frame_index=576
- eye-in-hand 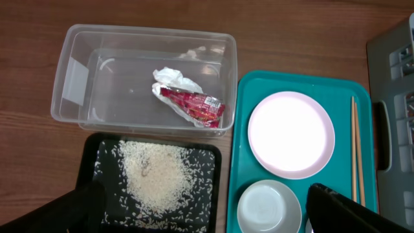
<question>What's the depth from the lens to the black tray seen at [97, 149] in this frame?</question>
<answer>44.1 cm</answer>
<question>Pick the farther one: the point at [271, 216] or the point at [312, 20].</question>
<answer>the point at [312, 20]</answer>
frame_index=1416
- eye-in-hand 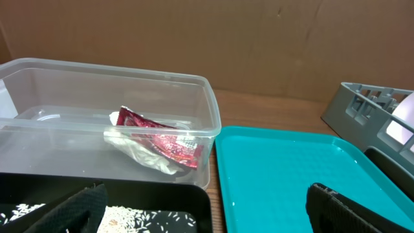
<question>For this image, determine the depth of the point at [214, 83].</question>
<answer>62.5 cm</answer>
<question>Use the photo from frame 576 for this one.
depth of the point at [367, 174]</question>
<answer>44.4 cm</answer>
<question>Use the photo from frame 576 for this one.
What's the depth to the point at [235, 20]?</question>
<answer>51.9 cm</answer>
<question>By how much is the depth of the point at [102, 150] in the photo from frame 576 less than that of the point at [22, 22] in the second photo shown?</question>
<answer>8.6 cm</answer>
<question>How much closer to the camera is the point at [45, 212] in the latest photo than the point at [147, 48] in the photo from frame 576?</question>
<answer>38.6 cm</answer>
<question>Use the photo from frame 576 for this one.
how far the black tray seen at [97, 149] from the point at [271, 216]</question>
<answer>38.8 cm</answer>
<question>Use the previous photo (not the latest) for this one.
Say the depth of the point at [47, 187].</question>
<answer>42.5 cm</answer>
